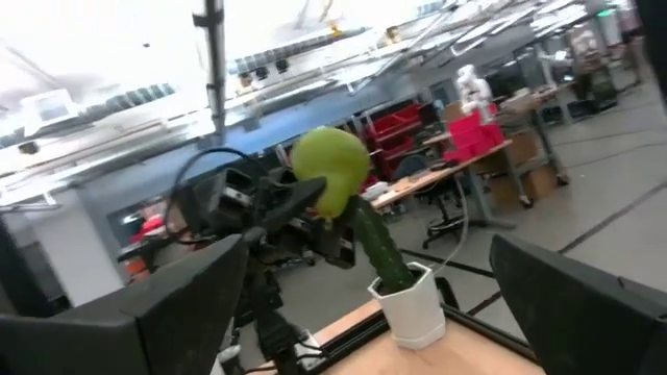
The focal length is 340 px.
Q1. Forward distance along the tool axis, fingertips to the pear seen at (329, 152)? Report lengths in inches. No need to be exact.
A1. 9

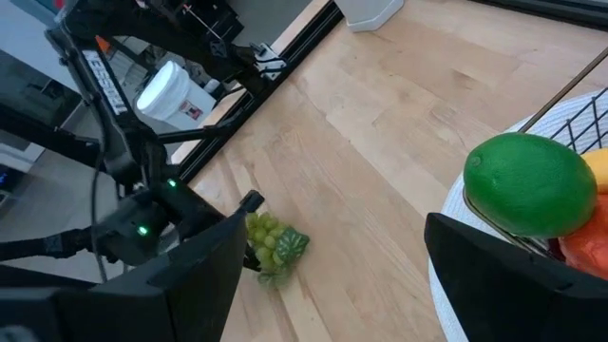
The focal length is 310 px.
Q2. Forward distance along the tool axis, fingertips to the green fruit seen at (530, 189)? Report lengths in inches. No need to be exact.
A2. 3

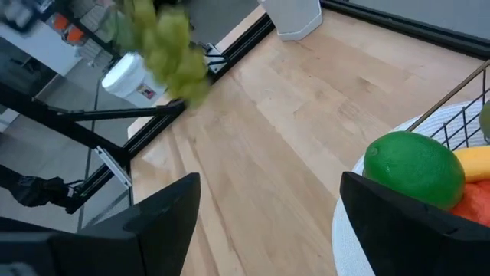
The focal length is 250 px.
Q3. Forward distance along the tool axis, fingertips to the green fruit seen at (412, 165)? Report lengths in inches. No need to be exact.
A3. 3

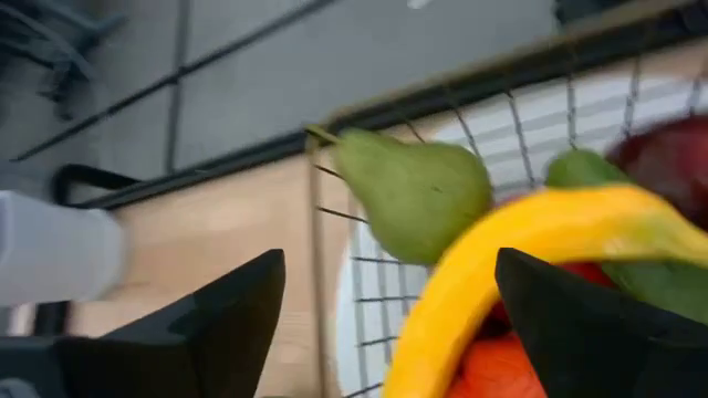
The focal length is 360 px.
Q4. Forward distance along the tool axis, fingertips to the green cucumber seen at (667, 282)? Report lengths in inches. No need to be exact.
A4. 1

